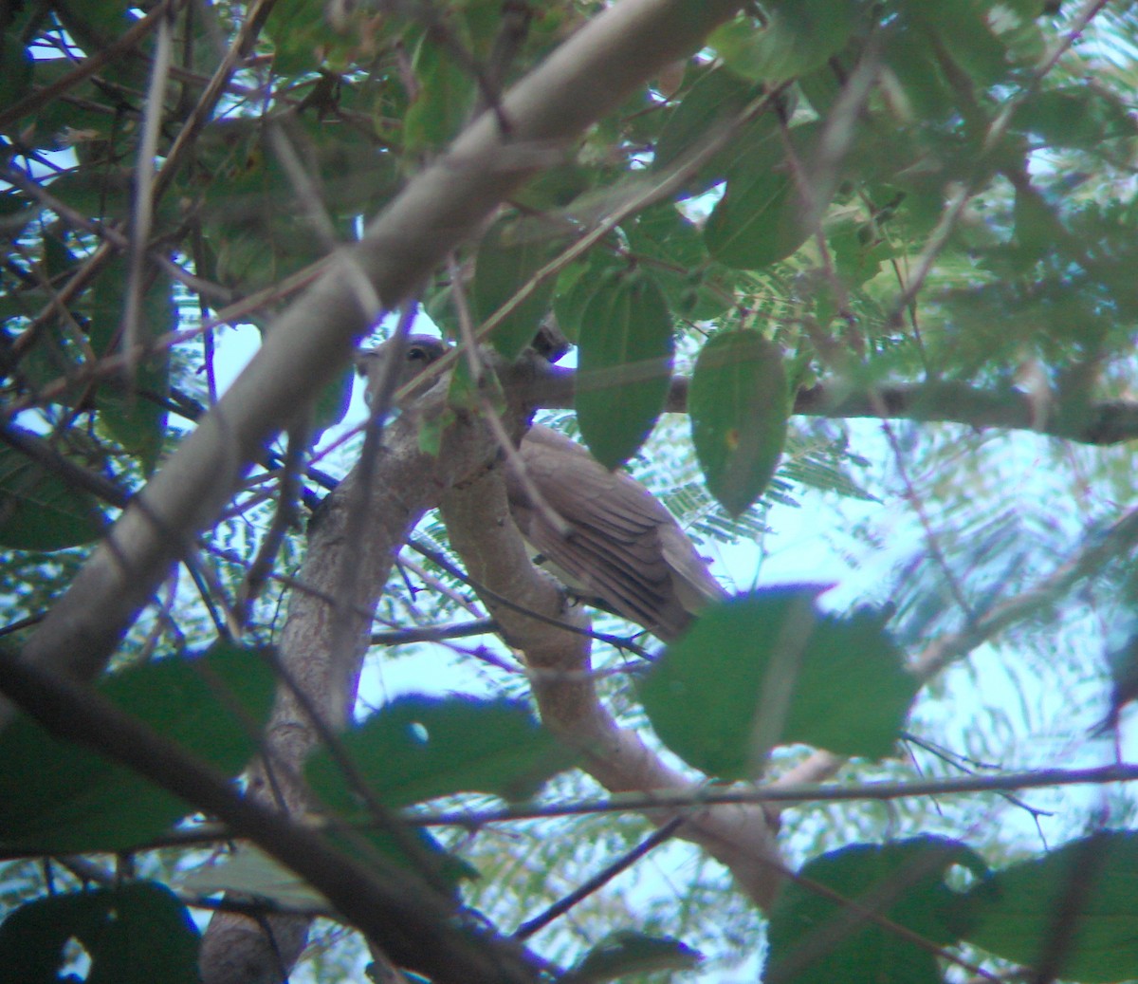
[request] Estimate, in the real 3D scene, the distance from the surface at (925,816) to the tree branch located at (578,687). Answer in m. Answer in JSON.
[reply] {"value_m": 0.416}
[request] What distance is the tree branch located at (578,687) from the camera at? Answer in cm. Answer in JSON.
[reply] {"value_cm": 79.7}
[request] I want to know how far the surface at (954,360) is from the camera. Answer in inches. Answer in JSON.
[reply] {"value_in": 15.9}
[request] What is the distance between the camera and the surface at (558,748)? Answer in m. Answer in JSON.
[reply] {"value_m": 0.373}
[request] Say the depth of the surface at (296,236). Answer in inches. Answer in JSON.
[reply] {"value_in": 20.0}
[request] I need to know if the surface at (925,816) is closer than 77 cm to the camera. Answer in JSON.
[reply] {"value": true}
